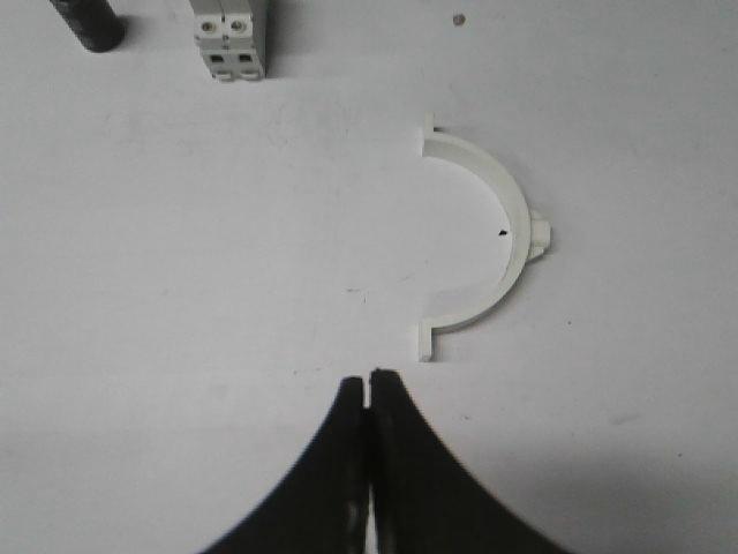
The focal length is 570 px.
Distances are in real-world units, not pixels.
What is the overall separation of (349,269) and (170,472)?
14.5 centimetres

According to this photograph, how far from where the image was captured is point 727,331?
1.050 ft

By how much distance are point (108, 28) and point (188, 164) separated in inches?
4.31

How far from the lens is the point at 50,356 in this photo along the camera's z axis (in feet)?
1.049

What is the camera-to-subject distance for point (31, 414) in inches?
12.19

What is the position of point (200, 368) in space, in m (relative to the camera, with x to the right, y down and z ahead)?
(-0.092, 0.058, 0.317)

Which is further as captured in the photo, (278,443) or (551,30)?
(551,30)

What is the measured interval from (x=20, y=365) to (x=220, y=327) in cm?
11.1

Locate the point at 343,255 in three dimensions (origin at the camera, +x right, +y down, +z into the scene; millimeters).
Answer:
(-13, -5, 338)

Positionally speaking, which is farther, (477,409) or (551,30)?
(551,30)

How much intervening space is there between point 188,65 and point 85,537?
28.8 cm

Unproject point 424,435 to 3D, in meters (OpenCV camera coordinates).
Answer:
(0.009, 0.026, 0.088)

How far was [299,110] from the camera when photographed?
37.0 cm

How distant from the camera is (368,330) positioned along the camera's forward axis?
1.059ft

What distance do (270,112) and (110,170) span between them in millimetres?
106

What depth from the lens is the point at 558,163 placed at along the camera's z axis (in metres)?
0.355

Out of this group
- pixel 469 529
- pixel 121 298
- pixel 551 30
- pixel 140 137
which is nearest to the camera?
pixel 469 529

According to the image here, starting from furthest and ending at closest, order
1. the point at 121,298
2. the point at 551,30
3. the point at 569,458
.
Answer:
the point at 551,30 → the point at 121,298 → the point at 569,458

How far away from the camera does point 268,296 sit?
330 millimetres

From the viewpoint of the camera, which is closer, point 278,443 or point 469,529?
point 469,529

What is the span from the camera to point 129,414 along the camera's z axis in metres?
0.309

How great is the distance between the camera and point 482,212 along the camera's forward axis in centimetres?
34.5

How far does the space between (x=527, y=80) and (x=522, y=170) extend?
0.218 feet
